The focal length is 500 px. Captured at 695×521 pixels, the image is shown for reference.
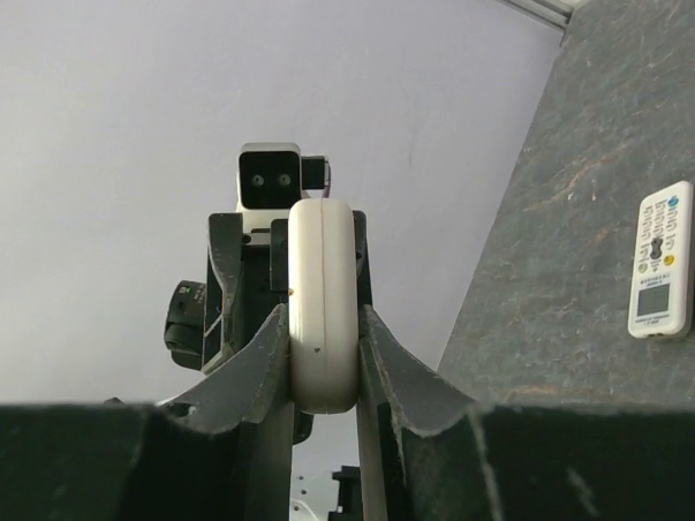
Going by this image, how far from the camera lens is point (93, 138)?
76.1 cm

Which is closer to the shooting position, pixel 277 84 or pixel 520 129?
pixel 277 84

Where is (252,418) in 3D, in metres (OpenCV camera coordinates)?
(-0.014, 0.024, 0.075)

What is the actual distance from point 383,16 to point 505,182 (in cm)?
34.5

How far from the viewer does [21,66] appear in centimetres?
73.8

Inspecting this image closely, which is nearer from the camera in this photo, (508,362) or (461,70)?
(508,362)

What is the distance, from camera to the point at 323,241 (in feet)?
0.411

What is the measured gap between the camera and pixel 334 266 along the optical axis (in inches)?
4.84

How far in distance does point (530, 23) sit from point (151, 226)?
720 mm

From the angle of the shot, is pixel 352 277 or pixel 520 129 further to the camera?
pixel 520 129

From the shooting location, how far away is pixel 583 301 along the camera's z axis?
51.3 centimetres

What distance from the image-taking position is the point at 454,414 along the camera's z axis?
0.239ft

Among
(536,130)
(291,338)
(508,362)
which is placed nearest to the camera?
(291,338)

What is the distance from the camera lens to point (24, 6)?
73.3cm

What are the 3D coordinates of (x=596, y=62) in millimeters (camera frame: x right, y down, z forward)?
(326, -259, 658)

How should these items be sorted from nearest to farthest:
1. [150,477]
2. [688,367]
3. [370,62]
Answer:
[150,477]
[688,367]
[370,62]

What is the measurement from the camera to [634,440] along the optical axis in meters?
0.034

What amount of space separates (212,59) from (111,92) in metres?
0.166

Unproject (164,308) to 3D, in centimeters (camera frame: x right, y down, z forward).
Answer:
(-29.6, 7.7, 79.5)

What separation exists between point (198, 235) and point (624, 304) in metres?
0.601

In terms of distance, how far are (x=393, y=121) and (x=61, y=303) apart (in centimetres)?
61.1

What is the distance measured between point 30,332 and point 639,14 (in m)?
0.961

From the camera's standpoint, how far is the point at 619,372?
1.421ft
